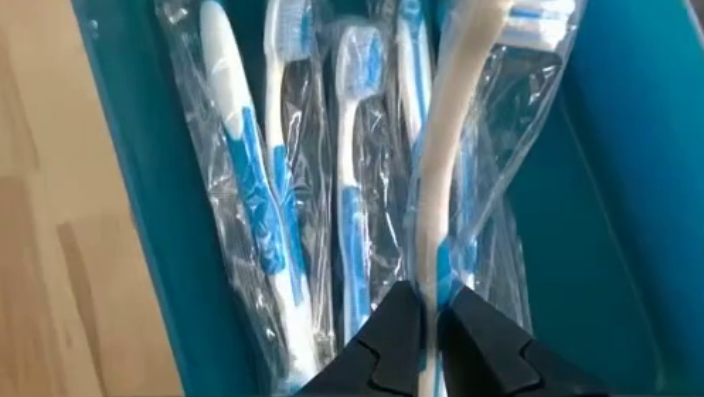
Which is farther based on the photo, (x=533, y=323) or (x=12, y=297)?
(x=533, y=323)

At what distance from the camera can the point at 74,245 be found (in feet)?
0.552

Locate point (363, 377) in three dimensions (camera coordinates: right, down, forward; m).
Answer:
(0.002, 0.024, 0.061)

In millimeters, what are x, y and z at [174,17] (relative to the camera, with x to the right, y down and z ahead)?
(-68, -70, 185)

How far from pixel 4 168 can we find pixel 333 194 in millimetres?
116

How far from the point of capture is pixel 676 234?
174 mm

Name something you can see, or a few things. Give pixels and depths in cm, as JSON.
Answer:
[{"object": "blue-white toothbrush", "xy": [452, 119], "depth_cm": 8.7}]

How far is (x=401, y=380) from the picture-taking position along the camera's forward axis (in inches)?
2.35

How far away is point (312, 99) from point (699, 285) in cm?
17.1

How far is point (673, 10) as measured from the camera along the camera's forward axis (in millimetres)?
155

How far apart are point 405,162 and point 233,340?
9.3 centimetres

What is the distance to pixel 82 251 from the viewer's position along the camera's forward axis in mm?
168

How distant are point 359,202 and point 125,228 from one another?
86 mm

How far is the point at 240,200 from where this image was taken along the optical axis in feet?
0.542

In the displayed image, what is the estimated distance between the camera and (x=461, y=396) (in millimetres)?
77

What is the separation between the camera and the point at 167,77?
0.181 m

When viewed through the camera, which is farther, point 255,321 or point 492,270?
point 492,270

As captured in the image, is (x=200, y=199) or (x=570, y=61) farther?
(x=570, y=61)
